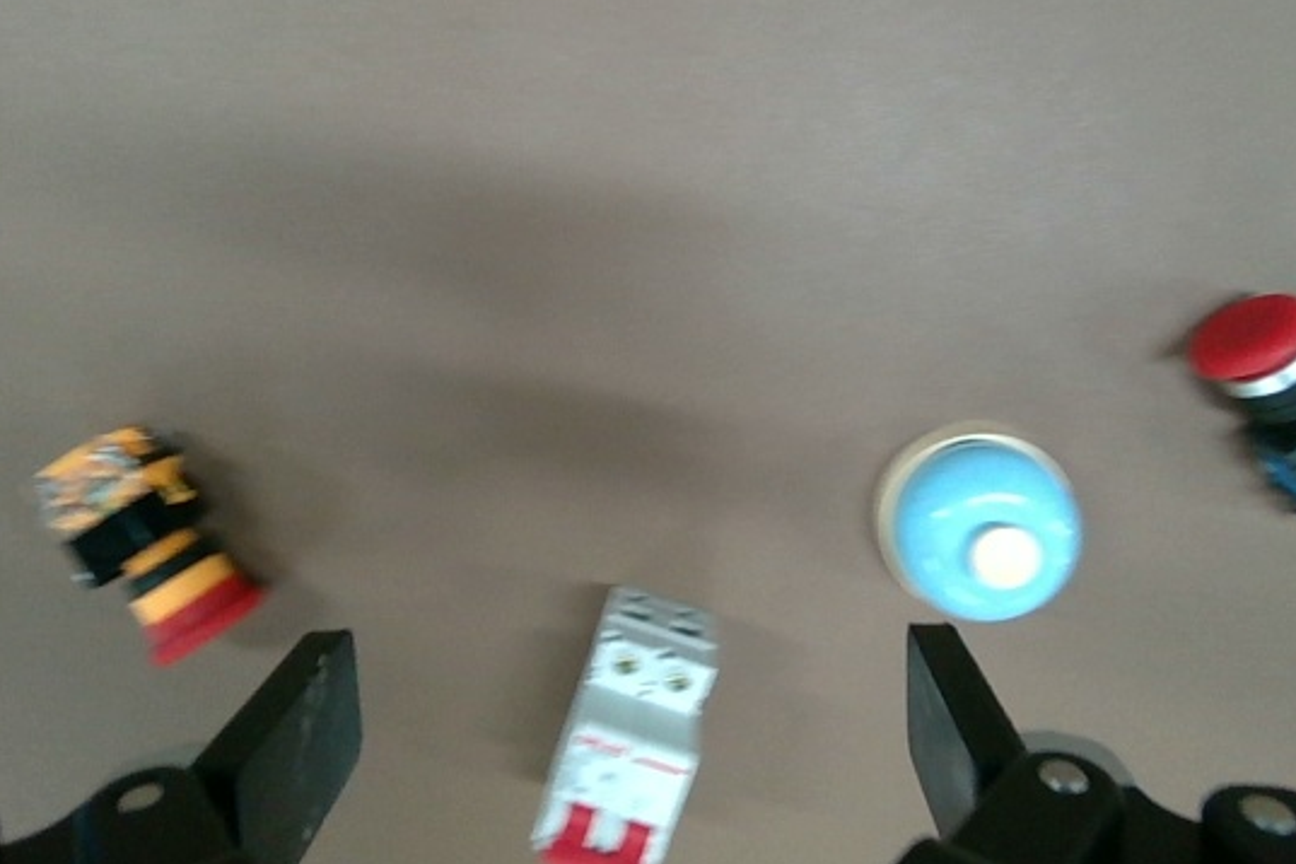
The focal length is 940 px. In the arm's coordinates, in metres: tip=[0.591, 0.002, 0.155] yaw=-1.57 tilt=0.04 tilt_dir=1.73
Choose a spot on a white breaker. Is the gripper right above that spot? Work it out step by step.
White breaker: pixel (626, 763)
Going straight down, the gripper lands at: (673, 420)
Error right in the image ≈ -0.012 m
Error up in the image ≈ -0.088 m
Image right, in the arm's axes = (cos(yaw), sin(yaw)) = (cos(-1.57), sin(-1.57)) = (0.001, -1.000)
Image up, in the arm's axes = (-sin(yaw), cos(yaw)) = (1.000, 0.001)
Move = error right × image right + error up × image up = -0.012 × (0.001, -1.000) + (-0.088) × (1.000, 0.001) = (-0.088, 0.012) m
Goal = tip + move = (0.591, 0.002) + (-0.088, 0.012) = (0.503, 0.014) m
Distance to move = √((-0.088)² + 0.012²) = 0.089 m
Lined up (within 0.02 m)? 0.089 ≥ 0.02, so no
